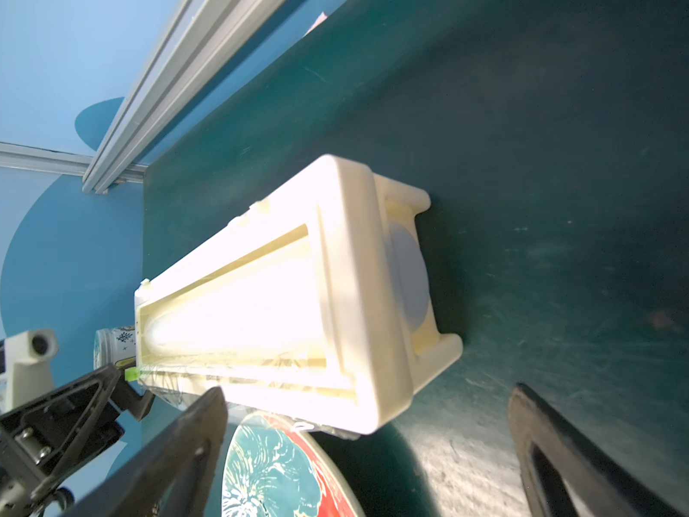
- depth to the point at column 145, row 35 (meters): 0.298
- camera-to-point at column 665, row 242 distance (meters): 0.097
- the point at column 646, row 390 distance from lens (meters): 0.101
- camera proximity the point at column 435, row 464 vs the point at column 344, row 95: point at column 435, row 464
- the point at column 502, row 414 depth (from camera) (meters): 0.137
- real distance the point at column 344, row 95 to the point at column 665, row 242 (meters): 0.196
